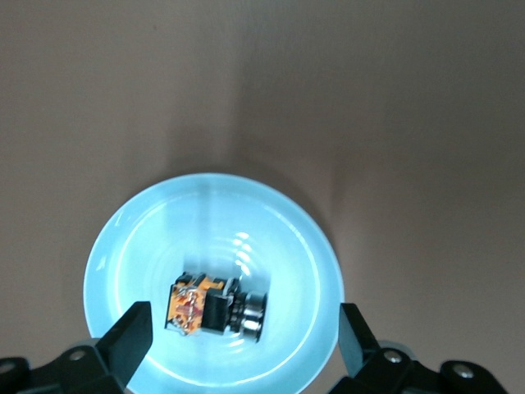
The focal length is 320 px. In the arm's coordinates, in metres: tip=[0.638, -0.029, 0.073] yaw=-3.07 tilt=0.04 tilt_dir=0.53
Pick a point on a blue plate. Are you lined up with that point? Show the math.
Blue plate: at (123, 238)
Spot straight below the gripper: (255, 273)
Offset right in the picture ≈ -0.093 m
Offset up in the picture ≈ 0.030 m
Picture right, in the arm's axes = (cos(yaw), sin(yaw)) = (cos(-3.07), sin(-3.07)) = (-0.997, -0.072)
Picture up, in the arm's axes = (-sin(yaw), cos(yaw)) = (0.072, -0.997)
Move = offset right · picture right + offset up · picture up = -0.093 · (-0.997, -0.072) + 0.030 · (0.072, -0.997) = (0.095, -0.023) m
Goal = tip + move = (0.638, -0.029) + (0.095, -0.023) = (0.733, -0.052) m
Distance to move = √(0.095² + (-0.023)²) = 0.098 m
Lined up (within 0.02 m)? 0.098 ≥ 0.02, so no
